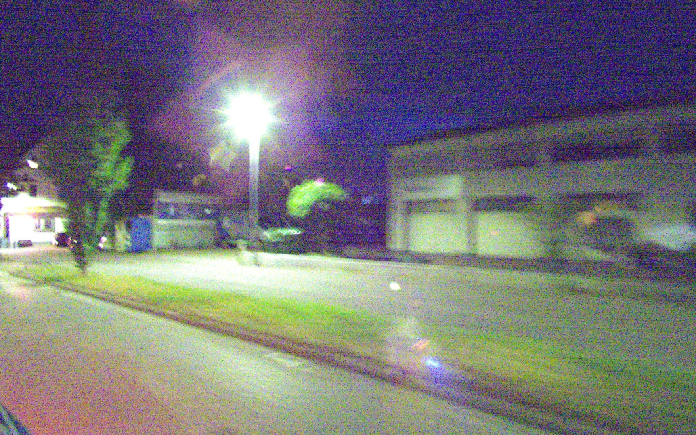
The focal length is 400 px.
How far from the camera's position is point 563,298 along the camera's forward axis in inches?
328

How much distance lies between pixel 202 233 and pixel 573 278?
24.7 meters

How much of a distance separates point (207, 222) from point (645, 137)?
25.0m

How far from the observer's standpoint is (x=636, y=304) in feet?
24.8

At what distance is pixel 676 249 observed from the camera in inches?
620

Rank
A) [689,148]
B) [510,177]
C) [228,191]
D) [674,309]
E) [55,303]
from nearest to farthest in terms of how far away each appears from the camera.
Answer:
[674,309] → [55,303] → [689,148] → [510,177] → [228,191]

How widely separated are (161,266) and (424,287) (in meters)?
12.5

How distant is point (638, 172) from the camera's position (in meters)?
16.5

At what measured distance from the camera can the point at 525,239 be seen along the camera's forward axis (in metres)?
19.4

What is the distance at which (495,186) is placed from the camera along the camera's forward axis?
65.7 ft

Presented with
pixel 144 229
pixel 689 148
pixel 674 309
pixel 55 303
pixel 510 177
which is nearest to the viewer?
pixel 674 309

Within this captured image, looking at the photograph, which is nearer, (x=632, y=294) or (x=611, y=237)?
(x=632, y=294)

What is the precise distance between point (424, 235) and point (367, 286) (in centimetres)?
1299

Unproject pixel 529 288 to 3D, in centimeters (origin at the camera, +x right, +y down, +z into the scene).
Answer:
(421, 159, 957)

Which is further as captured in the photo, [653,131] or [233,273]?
[653,131]

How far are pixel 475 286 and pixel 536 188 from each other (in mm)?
10868

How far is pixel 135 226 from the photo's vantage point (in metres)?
24.6

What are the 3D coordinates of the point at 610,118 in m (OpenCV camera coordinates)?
(10.73, -3.93, 17.14)

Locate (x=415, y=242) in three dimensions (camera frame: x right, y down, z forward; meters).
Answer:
(3.81, 1.40, 23.08)

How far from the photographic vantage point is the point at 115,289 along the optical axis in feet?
31.6

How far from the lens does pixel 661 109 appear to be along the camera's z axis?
16125 mm

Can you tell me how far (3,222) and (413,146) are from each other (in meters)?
41.5

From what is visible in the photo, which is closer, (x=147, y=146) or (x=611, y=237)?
(x=611, y=237)
